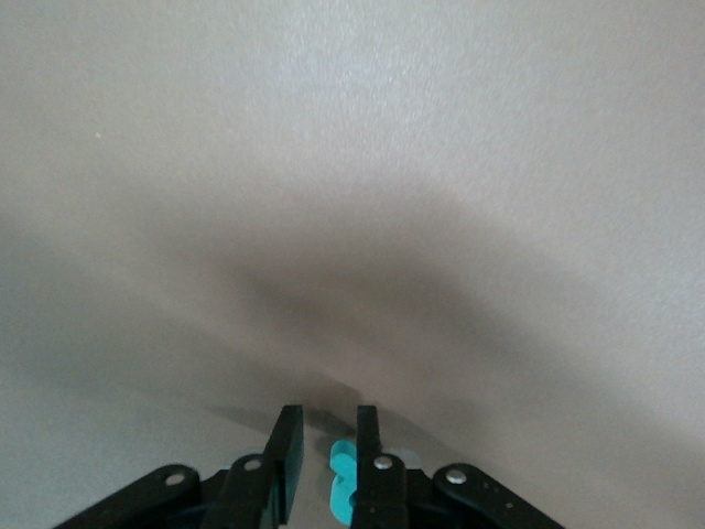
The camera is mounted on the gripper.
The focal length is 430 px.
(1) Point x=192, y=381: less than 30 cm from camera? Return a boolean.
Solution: True
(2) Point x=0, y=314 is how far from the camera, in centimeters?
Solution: About 15.4 cm
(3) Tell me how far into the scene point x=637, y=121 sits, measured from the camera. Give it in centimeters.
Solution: About 13.1 cm
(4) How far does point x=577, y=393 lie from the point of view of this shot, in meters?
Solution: About 0.154 m
